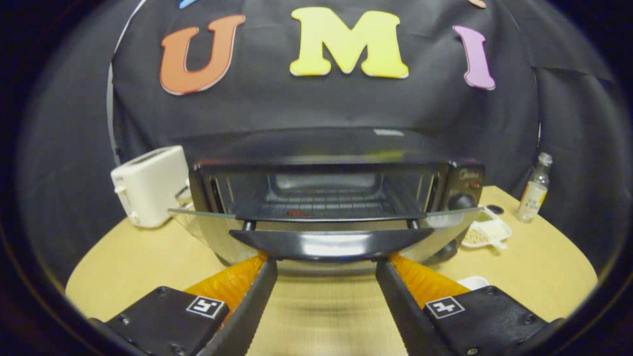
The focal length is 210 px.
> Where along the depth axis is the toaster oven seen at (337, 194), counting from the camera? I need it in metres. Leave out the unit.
0.430
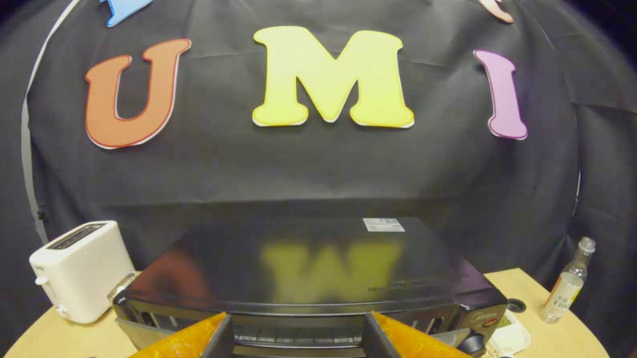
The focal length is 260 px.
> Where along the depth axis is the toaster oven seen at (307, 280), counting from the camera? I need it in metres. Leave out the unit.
0.194
